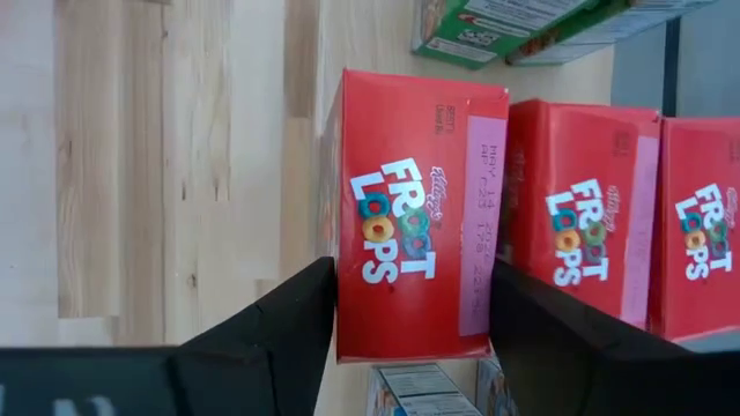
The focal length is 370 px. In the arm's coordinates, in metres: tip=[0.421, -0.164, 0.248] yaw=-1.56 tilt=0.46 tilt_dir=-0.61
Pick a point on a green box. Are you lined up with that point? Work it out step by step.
Green box: pixel (468, 30)
Spot straight below the gripper: (408, 274)
Offset right in the picture ≈ 0.051 m
Offset up in the picture ≈ 0.105 m
Picture right, in the arm's axes = (cos(yaw), sin(yaw)) = (cos(-1.56), sin(-1.56)) = (0.011, -1.000)
Picture up, in the arm's axes = (-sin(yaw), cos(yaw)) = (1.000, 0.011)
Move = offset right * picture right + offset up * picture up = 0.051 * (0.011, -1.000) + 0.105 * (1.000, 0.011) = (0.106, -0.050) m
New position = tip + move = (0.421, -0.164) + (0.106, -0.050) = (0.527, -0.214) m
Length of the move = sqrt(0.106^2 + (-0.050)^2) = 0.117 m
Lined up (within 0.02 m)? 0.117 >= 0.02, so no
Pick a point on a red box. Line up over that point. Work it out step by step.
Red box: pixel (695, 289)
Spot straight below the gripper: (408, 274)
Offset right in the picture ≈ 0.089 m
Offset up in the picture ≈ -0.006 m
Picture right, in the arm's axes = (cos(yaw), sin(yaw)) = (cos(-1.56), sin(-1.56)) = (0.011, -1.000)
Picture up, in the arm's axes = (-sin(yaw), cos(yaw)) = (1.000, 0.011)
Move = offset right * picture right + offset up * picture up = 0.089 * (0.011, -1.000) + (-0.006) * (1.000, 0.011) = (-0.005, -0.089) m
New position = tip + move = (0.421, -0.164) + (-0.005, -0.089) = (0.416, -0.253) m
Length of the move = sqrt((-0.005)^2 + (-0.089)^2) = 0.089 m
Lined up before the move (within 0.02 m)? 0.089 >= 0.02, so no
